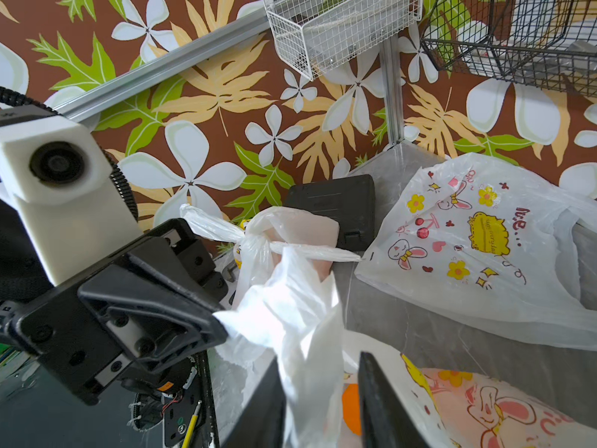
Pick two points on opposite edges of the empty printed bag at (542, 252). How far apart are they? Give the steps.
Physical size ≈ 27.2 cm
Edge pixels: (509, 338), (567, 190)
Apparent size = √((567 - 509)² + (338 - 190)²) = 159 px
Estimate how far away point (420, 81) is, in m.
0.648
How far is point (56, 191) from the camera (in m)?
0.120
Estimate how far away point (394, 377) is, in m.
0.183
